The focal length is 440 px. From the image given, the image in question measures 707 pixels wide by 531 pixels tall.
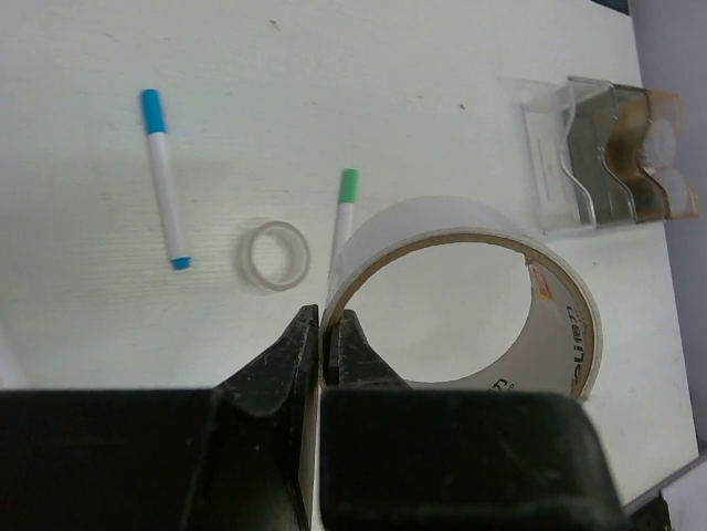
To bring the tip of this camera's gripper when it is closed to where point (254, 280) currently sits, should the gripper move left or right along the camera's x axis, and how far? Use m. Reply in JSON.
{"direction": "left", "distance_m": 0.061}

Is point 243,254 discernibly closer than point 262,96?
Yes

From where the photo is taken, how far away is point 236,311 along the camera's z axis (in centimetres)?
31.5

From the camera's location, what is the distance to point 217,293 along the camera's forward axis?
30.9 cm

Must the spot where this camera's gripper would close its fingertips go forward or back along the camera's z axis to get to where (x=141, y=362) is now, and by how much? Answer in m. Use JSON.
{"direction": "forward", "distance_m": 0.132}

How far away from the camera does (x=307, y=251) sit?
0.326m

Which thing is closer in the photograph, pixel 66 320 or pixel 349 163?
pixel 66 320

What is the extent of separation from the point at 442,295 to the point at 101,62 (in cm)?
32.7

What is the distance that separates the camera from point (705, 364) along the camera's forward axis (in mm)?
660

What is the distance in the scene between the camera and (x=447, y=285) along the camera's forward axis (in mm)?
416

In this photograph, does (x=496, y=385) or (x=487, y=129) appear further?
(x=487, y=129)

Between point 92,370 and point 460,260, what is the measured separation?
323mm

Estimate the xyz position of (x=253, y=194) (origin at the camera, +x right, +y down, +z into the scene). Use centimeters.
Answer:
(-6.9, -5.7, 32.8)

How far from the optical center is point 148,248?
0.947 ft

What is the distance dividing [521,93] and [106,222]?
456 millimetres

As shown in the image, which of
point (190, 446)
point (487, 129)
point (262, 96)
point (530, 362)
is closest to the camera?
point (190, 446)

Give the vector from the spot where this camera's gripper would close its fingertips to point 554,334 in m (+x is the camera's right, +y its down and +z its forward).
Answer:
(0.079, 0.006, 0.002)

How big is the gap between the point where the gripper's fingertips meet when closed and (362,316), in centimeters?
22.0

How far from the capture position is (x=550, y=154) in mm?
515

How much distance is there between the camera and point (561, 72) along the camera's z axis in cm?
54.3

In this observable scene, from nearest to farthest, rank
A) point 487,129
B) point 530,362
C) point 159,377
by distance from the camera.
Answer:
point 530,362
point 159,377
point 487,129

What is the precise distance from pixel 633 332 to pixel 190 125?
58.9 centimetres

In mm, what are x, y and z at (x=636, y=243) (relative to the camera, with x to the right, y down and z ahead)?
(404, -36, 594)

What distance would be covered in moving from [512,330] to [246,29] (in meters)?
0.376

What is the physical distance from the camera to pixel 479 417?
0.033m

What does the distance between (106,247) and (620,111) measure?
59.9 cm

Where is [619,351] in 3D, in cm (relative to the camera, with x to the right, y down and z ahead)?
(35.1, 10.4, 55.0)
